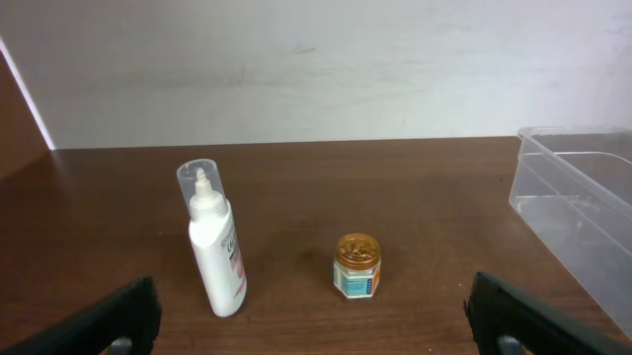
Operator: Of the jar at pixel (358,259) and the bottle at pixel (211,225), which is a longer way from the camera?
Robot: The jar, it's more distant.
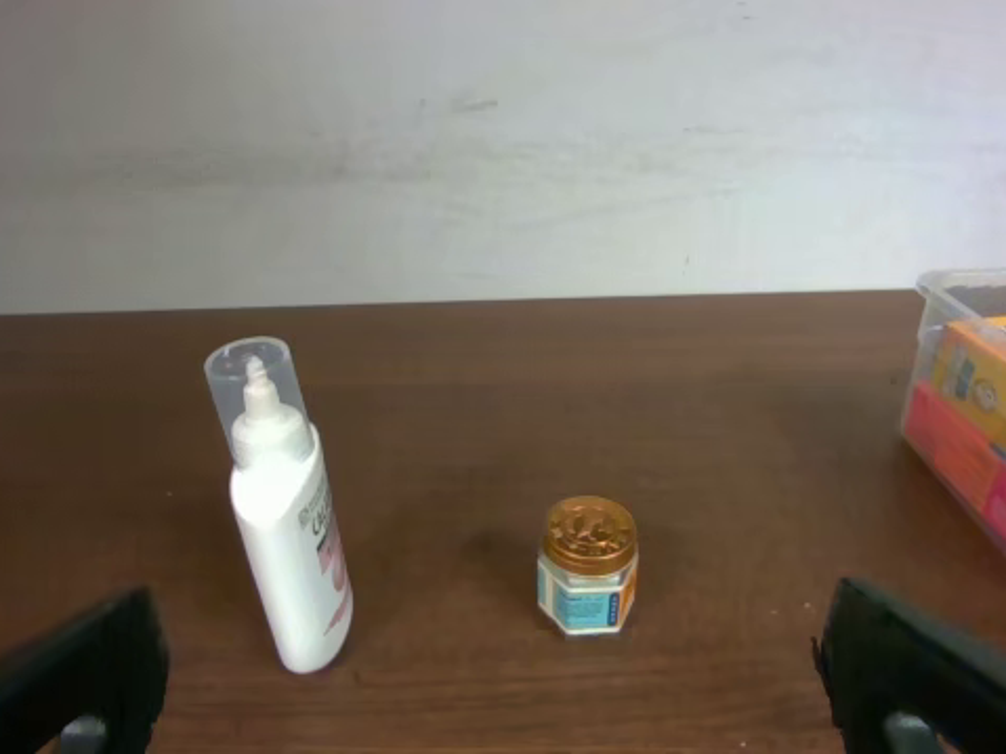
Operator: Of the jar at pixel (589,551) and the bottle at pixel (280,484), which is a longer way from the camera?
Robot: The jar, it's more distant.
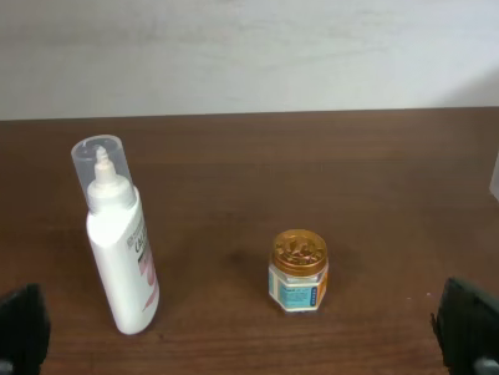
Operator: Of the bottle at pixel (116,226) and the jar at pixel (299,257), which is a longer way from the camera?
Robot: The jar, it's more distant.
